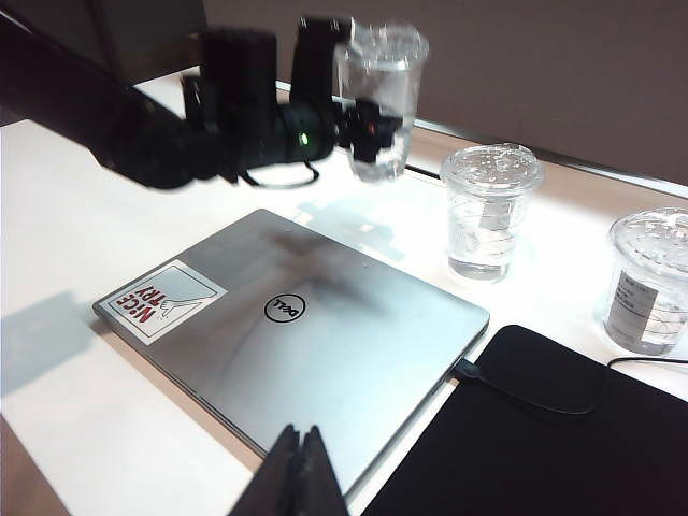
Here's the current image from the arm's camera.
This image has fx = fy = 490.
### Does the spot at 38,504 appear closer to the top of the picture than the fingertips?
No.

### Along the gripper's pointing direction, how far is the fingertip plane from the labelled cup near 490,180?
36.5 cm.

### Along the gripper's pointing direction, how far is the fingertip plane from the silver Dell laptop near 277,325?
29.1 cm.

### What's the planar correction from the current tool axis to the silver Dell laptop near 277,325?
Left by 6.5 cm, down by 21.1 cm.

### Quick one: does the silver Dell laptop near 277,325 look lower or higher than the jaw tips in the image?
Higher.

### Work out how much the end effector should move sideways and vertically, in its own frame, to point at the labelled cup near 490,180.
Right by 13.2 cm, down by 9.5 cm.

